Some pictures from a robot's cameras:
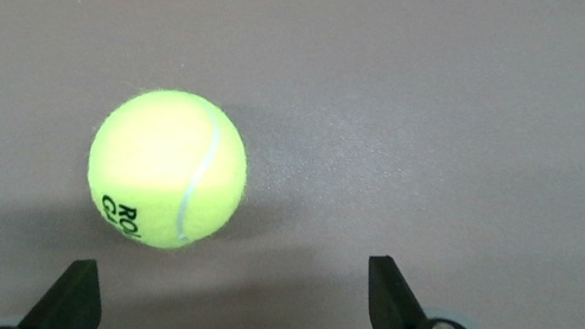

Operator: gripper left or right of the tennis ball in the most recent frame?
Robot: Right
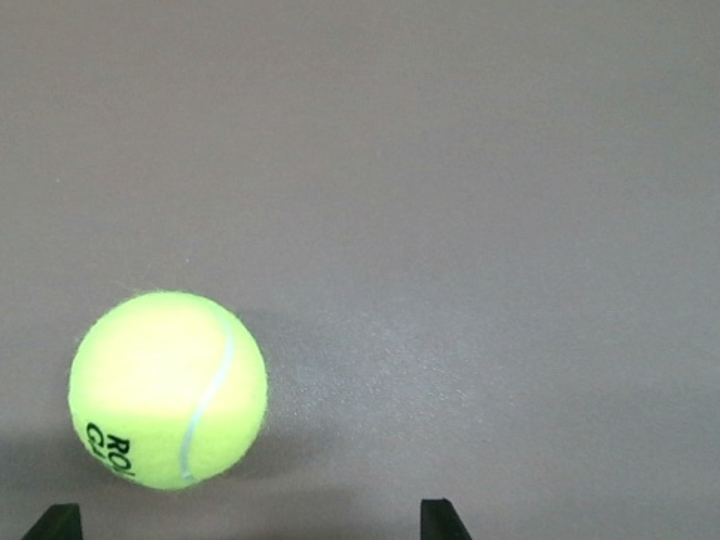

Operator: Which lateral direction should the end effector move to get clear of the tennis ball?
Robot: Right
